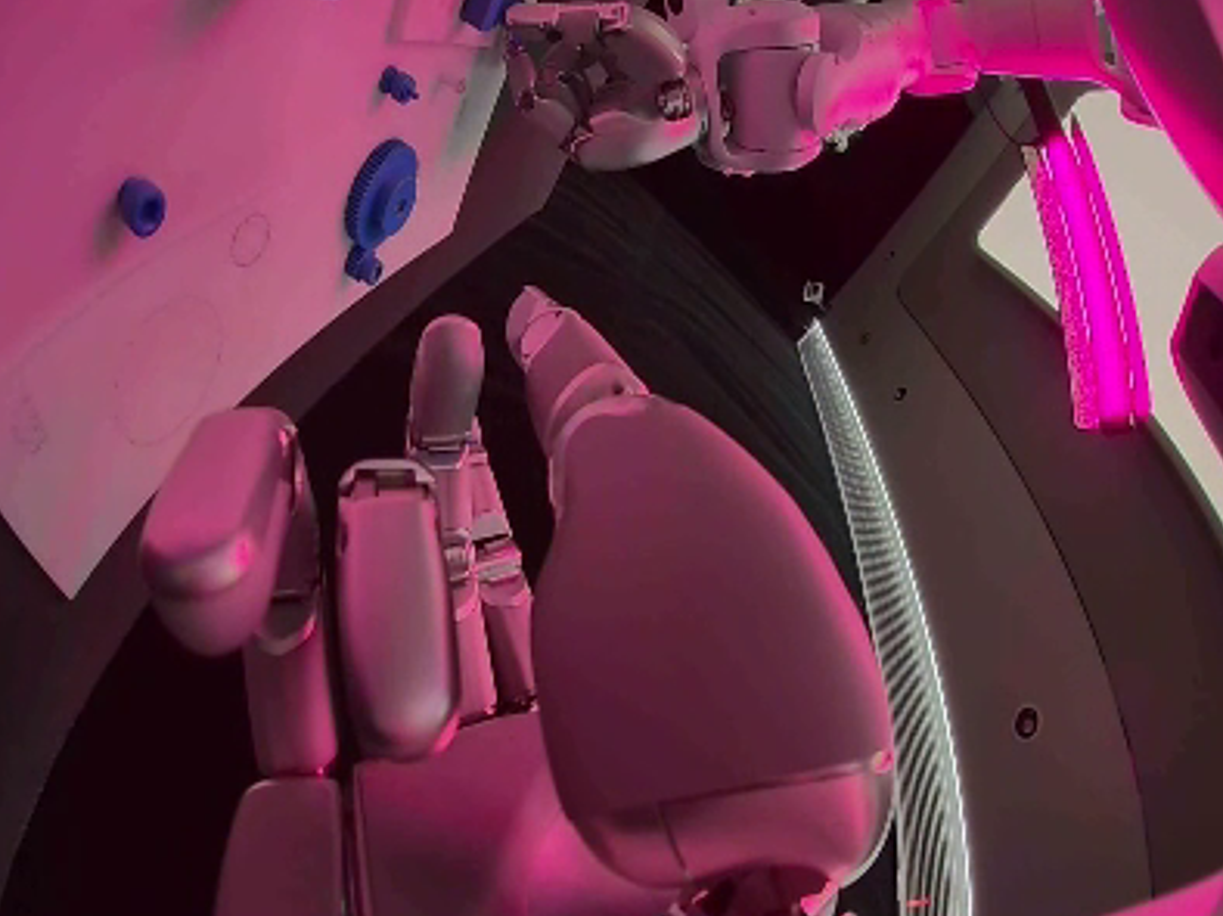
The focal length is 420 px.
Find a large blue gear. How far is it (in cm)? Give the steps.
Pixel: (383, 194)
Edges: (344, 272), (407, 147)
Apparent size = √((407 - 344)² + (272 - 147)²) = 140 px
Physical size ≈ 7.8 cm
Depth = focal length × physical size / apparent size = 420 × 7.8 / 140 = 23.4 cm
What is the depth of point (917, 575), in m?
1.305
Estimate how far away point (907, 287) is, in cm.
193.6
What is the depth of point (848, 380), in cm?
211.4
